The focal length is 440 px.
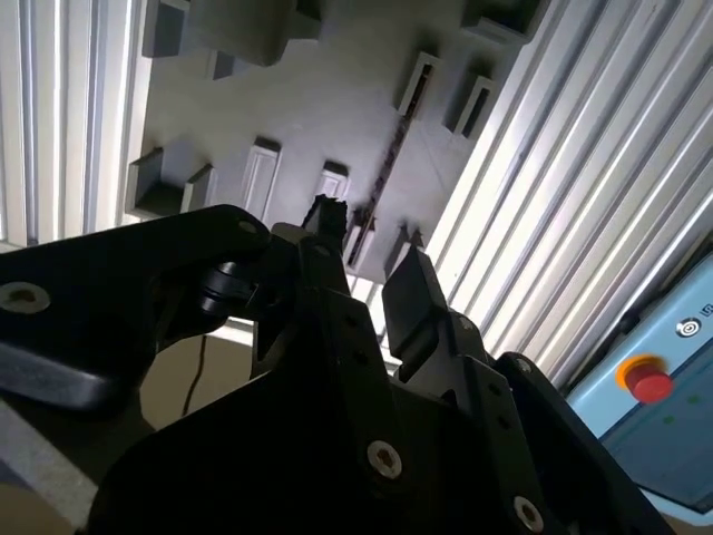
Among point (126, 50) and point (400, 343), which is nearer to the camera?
point (400, 343)

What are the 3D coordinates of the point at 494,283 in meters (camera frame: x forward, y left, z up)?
(0.346, -0.109, -0.013)

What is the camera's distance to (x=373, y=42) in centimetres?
25.9

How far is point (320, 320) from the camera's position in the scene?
84mm

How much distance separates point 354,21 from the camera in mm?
254

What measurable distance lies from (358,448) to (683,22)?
326 mm

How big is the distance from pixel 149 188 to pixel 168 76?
7.1cm

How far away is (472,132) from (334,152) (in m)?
0.088

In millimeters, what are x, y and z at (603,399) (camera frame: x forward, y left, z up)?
(360, -204, -110)

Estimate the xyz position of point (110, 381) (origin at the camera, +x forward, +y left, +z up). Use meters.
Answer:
(0.062, 0.035, -0.016)

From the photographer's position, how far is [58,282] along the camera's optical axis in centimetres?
7.0

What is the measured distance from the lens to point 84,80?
0.902 feet

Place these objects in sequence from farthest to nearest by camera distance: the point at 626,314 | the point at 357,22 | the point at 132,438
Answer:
the point at 626,314
the point at 357,22
the point at 132,438

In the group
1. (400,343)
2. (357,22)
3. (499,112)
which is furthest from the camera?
(499,112)

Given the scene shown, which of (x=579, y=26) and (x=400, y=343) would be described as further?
(x=579, y=26)

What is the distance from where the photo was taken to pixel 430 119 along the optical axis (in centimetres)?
28.0

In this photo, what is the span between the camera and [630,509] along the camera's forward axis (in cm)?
7.9

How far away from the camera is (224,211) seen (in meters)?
0.105

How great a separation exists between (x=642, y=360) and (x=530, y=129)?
20.1 cm

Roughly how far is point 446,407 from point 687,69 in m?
0.303

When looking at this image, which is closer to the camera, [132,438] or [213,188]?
[132,438]

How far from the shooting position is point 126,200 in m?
0.267

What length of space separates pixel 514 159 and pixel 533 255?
0.078 m
